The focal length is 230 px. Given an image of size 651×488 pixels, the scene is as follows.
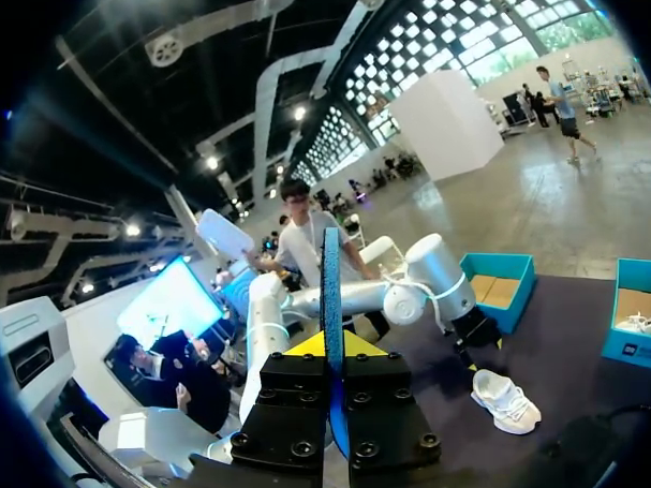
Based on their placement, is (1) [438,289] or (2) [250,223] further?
(2) [250,223]

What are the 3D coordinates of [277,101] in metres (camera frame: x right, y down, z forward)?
(-1.504, -4.303, 5.739)

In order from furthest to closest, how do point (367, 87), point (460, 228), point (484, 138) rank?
1. point (367, 87)
2. point (484, 138)
3. point (460, 228)

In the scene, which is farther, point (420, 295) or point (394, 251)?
point (394, 251)

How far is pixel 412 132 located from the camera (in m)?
5.499

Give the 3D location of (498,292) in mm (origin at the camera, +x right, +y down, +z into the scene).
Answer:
(761, 211, 769)

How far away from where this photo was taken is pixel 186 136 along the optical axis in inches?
185.47

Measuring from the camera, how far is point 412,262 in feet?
1.446

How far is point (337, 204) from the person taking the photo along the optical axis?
7738 mm

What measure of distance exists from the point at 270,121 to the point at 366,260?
240.78 inches

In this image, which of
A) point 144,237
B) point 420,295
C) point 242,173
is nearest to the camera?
point 420,295

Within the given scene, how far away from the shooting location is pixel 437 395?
0.586m

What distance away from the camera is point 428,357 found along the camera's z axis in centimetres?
76.6

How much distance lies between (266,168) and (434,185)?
18.646 ft

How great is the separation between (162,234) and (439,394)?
26.448 ft

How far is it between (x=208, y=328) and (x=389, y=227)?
4.340 metres

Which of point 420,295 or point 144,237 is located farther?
point 144,237

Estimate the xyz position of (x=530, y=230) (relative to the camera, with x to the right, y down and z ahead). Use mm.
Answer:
(2399, -182, 1837)

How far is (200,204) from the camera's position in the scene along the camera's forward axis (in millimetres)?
7032

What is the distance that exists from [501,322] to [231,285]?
3244 mm

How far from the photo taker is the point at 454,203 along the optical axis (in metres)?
3.945

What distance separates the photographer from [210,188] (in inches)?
279.99

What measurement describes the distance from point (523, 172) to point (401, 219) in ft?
10.019
